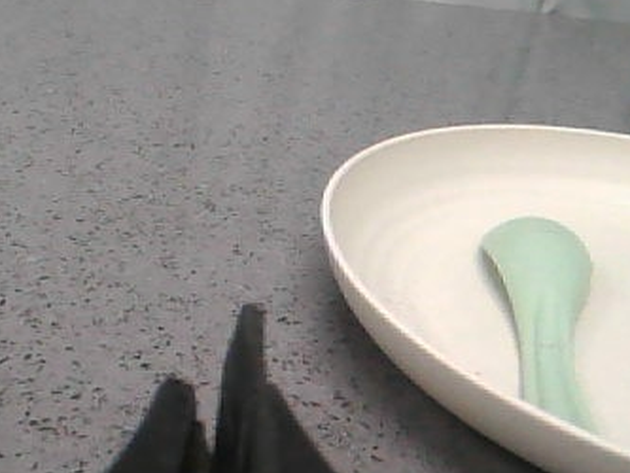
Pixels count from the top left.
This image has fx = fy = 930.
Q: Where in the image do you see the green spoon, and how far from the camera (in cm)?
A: x=543, y=301, 31 centimetres
